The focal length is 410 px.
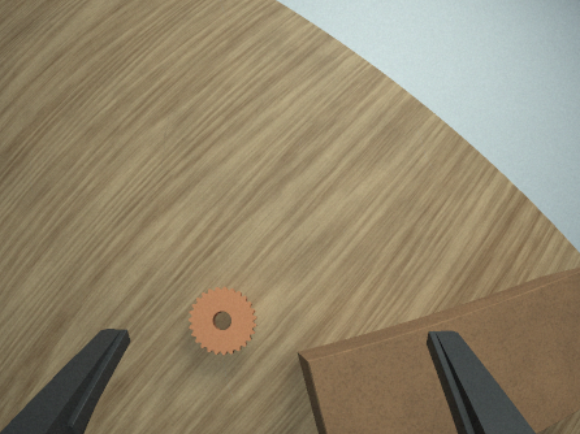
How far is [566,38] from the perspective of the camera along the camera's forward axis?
1329 millimetres

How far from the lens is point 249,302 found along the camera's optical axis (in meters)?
0.287

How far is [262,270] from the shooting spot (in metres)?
0.307

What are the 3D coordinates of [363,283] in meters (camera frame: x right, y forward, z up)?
(0.057, 0.308, -0.051)

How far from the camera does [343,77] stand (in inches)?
14.05

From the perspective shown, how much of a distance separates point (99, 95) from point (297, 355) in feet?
0.946

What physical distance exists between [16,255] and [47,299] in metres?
0.052

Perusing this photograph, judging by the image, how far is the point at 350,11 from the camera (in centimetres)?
126.1

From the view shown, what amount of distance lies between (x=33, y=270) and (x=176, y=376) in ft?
0.500

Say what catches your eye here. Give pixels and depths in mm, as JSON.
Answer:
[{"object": "box", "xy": [403, 396], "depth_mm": 210}, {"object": "gear", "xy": [208, 315], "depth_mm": 283}]

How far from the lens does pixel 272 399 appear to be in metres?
0.281

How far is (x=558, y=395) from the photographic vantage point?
21.2cm

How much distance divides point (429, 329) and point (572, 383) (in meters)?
0.121

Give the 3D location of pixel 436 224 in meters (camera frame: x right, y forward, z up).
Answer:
(0.121, 0.324, -0.005)

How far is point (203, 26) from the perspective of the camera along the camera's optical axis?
36.6 cm
